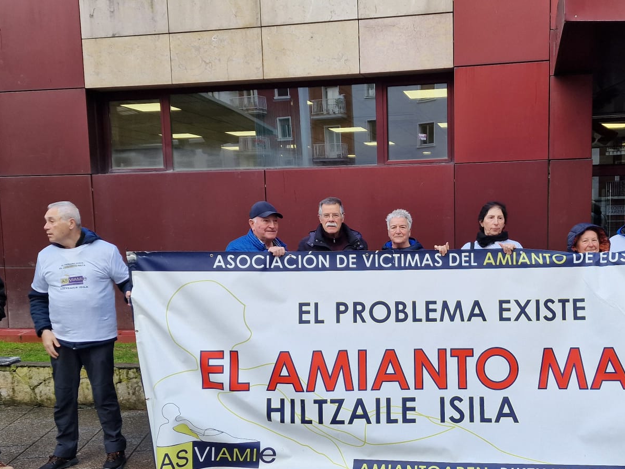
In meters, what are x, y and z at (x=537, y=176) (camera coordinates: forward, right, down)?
(7.32, 2.73, -0.70)

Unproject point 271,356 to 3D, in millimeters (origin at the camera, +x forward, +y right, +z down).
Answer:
(4272, -273, 841)

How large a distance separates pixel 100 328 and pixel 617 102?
7.58 metres

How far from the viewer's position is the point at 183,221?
8.78 m

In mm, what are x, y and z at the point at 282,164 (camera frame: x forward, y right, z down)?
(8744, -386, -936)

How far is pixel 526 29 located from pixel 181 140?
191 inches

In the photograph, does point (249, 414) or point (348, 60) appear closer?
point (249, 414)

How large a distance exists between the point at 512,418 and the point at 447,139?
4.83 m

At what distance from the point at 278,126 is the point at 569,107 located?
12.5 ft

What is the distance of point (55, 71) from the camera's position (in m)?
9.19

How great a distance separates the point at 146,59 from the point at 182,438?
607 cm

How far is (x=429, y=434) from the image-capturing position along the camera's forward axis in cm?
398

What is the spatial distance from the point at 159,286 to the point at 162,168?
5.04 metres

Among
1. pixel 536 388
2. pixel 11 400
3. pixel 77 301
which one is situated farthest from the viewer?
pixel 11 400

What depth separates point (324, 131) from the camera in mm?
8507

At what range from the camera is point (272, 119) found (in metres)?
8.75

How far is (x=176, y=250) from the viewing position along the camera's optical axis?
28.3 ft

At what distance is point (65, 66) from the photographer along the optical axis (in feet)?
30.1

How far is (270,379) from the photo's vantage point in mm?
4252

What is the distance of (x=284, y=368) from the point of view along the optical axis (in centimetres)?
425

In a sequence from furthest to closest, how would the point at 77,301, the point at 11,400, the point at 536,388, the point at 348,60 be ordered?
the point at 348,60
the point at 11,400
the point at 77,301
the point at 536,388

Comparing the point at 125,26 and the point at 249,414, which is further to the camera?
the point at 125,26
